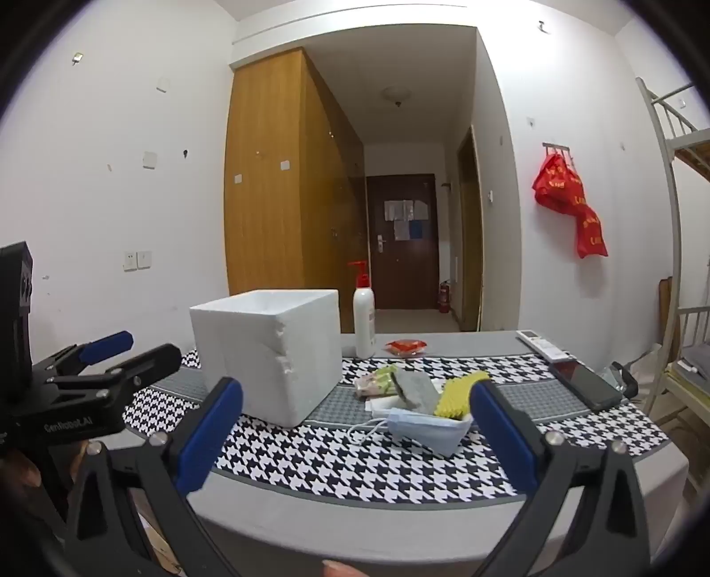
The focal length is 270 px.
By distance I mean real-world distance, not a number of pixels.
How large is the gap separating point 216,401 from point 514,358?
0.561m

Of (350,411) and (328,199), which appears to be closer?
(350,411)

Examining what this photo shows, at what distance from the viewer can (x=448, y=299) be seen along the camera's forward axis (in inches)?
148.47

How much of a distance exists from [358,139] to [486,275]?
2659mm

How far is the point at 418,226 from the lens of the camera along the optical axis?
12.646ft

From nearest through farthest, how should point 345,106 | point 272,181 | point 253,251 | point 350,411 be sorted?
point 350,411 → point 272,181 → point 253,251 → point 345,106

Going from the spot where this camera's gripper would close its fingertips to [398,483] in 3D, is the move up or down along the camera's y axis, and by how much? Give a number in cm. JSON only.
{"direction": "down", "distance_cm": 14.8}

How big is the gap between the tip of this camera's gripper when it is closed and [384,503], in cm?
17.4

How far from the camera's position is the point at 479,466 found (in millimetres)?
234

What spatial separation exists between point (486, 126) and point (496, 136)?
24.2cm

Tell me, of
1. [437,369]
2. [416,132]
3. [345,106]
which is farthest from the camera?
[416,132]

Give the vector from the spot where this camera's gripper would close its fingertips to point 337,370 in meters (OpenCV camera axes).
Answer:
(-0.032, 0.082, 0.326)

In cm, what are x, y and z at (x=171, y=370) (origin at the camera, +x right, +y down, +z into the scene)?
(-11.4, 4.3, 13.7)

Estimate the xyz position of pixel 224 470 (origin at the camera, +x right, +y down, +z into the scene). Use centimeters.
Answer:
(-15.1, 19.3, 24.1)

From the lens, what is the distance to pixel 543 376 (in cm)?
39.7

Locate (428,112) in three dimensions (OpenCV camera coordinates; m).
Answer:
(0.843, -2.198, 2.515)

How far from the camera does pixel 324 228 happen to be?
2.004 meters

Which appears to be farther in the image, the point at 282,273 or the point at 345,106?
the point at 345,106

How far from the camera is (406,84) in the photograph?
1.949 m

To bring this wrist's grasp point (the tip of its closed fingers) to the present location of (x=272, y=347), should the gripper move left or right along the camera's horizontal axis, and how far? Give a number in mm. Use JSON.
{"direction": "left", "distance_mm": 99}

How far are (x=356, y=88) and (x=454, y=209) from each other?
74.75 inches

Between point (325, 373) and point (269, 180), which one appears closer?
point (325, 373)

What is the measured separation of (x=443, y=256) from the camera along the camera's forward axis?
152.33 inches

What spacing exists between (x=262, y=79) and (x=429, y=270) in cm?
331.2

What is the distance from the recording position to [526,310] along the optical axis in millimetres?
1304

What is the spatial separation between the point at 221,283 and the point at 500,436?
6.184 ft

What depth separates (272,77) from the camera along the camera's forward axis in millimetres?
1391
